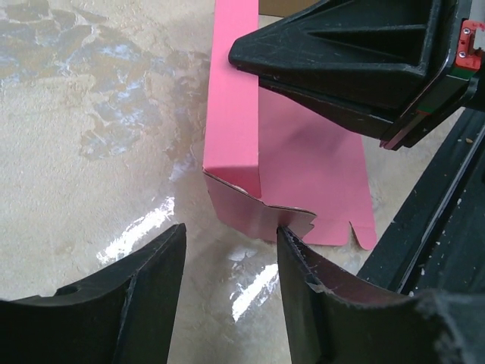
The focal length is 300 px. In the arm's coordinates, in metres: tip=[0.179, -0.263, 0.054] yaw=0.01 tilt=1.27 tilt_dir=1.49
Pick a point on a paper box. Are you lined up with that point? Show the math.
Paper box: pixel (303, 174)
Where the gripper would land if lowered straight down: (214, 250)
Offset right in the image ≈ 0.068 m
Offset up in the image ≈ 0.062 m
Image right, in the arm's axes = (cos(yaw), sin(yaw)) = (cos(0.01), sin(0.01)) = (1.000, 0.010)
Image up, in the arm's axes = (-sin(yaw), cos(yaw)) = (-0.010, 1.000)
Move = offset right * image right + offset up * image up = 0.068 * (1.000, 0.010) + 0.062 * (-0.010, 1.000) = (0.067, 0.063) m
New position = tip + move = (0.179, -0.263) + (0.067, 0.063) = (0.246, -0.200) m
Length of the move = sqrt(0.067^2 + 0.063^2) = 0.092 m
Lined up (within 0.02 m)? 0.092 >= 0.02, so no
